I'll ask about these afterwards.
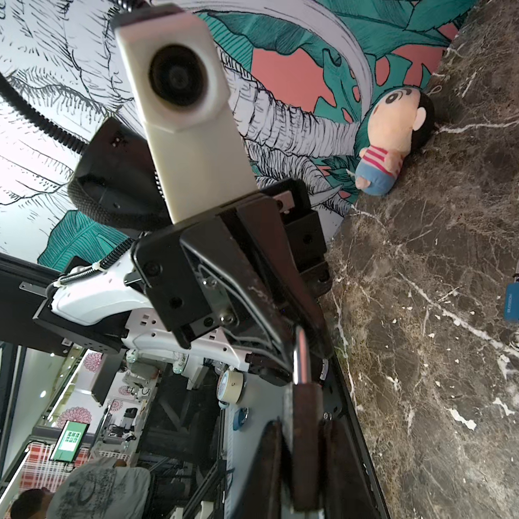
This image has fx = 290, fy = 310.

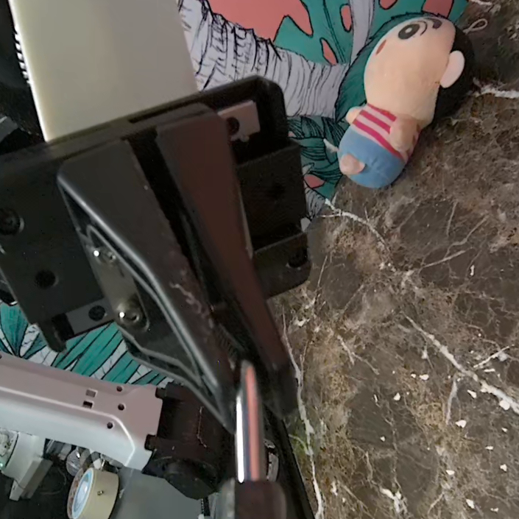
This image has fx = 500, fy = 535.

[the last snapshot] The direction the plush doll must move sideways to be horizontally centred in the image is left.
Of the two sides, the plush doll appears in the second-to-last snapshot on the right.
